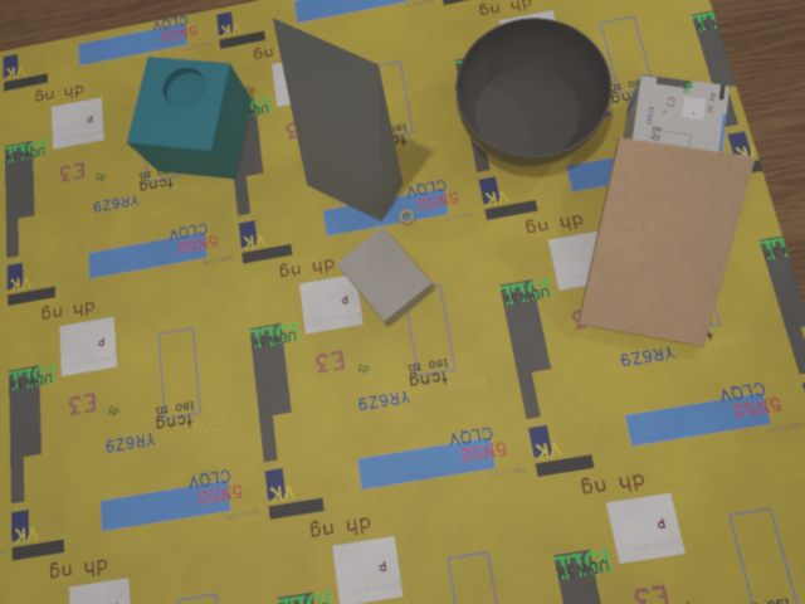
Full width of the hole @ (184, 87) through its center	3.0 cm
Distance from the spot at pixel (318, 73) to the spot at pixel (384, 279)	13.7 cm
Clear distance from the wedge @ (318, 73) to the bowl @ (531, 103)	5.0 cm
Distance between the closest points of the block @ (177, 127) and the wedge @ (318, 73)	5.4 cm
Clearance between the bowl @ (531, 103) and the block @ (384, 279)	8.4 cm
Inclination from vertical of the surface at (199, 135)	90 degrees
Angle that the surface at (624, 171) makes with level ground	25 degrees
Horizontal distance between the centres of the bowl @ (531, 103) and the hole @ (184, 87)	23.6 cm
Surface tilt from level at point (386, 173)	90 degrees
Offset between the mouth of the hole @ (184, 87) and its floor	0.7 cm
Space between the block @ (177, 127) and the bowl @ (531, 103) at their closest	15.6 cm
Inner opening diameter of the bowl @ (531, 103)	9.9 cm
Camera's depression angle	77 degrees
